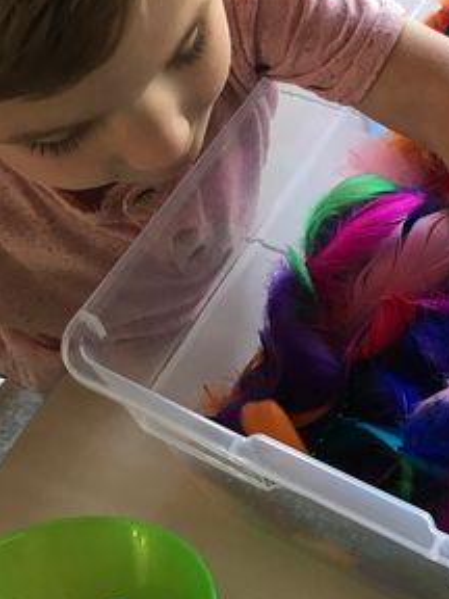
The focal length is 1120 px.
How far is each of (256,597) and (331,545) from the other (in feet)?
0.17

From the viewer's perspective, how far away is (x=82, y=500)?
25.8 inches

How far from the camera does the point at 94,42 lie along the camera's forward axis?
456 millimetres

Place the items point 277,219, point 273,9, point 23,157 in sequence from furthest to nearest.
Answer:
1. point 277,219
2. point 273,9
3. point 23,157

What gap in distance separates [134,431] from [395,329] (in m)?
0.17

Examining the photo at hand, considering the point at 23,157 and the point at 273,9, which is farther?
the point at 273,9

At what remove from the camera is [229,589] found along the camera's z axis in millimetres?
612

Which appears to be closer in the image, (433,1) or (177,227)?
(177,227)

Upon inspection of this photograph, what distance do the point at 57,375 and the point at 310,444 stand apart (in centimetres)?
27

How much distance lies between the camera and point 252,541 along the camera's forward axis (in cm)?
63

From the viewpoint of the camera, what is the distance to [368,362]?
636 millimetres

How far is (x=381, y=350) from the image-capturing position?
0.64 meters

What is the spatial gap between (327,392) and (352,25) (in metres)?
0.21

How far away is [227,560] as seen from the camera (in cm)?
62

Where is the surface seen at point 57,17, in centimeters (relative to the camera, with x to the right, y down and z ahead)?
(-7, -11, 44)

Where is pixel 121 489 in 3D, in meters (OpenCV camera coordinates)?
(-0.06, 0.11, 0.66)

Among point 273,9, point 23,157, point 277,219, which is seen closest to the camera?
point 23,157

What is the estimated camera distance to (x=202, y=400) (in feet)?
2.24

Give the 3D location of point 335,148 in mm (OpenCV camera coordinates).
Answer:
(79, -107, 793)

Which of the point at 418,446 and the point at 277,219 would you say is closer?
the point at 418,446

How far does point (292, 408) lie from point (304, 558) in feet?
0.26

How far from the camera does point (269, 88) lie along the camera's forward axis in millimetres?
713

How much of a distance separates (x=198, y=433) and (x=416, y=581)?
13 centimetres
